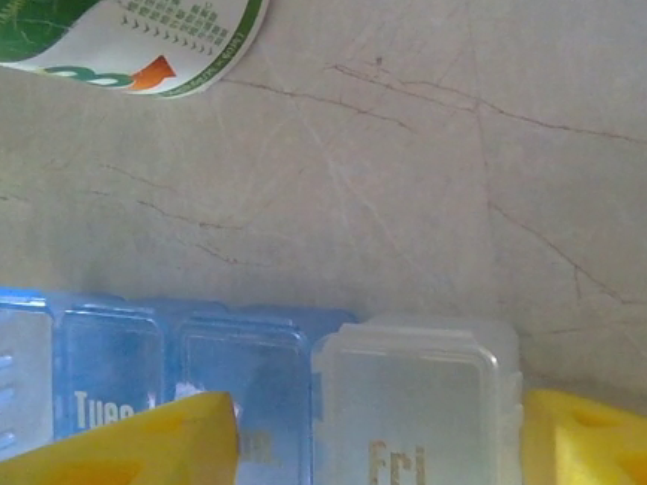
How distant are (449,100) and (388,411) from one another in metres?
0.053

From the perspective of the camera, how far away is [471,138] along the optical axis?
0.328 ft

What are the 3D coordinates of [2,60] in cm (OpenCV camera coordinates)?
(-5.0, -2.8, 9.2)

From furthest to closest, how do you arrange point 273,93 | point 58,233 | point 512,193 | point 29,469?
1. point 58,233
2. point 273,93
3. point 512,193
4. point 29,469

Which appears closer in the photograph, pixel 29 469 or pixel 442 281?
pixel 29 469

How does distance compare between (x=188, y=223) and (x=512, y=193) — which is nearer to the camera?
(x=512, y=193)

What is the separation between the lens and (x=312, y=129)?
0.114m

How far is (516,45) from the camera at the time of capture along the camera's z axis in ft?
0.312

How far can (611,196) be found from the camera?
9.0cm

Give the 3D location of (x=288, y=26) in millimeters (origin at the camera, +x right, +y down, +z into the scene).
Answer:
(-7, -43, 115)

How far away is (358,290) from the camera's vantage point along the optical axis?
112 mm

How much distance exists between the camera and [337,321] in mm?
111

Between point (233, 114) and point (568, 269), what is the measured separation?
73mm

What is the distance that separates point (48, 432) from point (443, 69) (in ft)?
0.378

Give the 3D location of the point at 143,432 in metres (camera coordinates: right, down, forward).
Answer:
(-0.023, 0.025, 0.080)

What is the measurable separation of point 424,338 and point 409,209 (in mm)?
26

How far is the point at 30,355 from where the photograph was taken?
0.138 metres

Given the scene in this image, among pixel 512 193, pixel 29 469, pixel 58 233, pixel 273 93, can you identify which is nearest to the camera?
pixel 29 469

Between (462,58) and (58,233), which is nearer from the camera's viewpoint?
(462,58)

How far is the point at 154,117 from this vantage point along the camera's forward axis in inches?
5.22

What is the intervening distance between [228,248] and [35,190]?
61 millimetres

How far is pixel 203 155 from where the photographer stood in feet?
0.416

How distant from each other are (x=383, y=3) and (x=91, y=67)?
0.053 m
